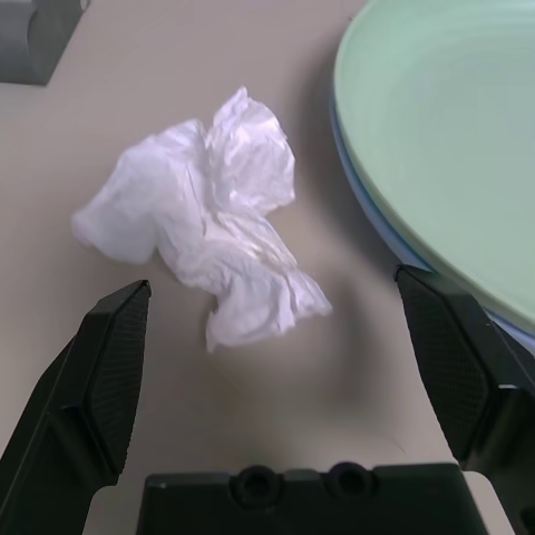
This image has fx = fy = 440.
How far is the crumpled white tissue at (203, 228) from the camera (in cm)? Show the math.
Real size ≈ 7.7 cm
Endpoints: (154, 135), (261, 339)
Size in the image = √((261 − 154)² + (339 − 135)²) = 230 px
Distance from the camera = focal length × real size / size in the image = 440 × 7.7 / 230 = 14.7 cm
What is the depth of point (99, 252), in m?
0.159
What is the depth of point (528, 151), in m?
0.177
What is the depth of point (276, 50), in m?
0.210
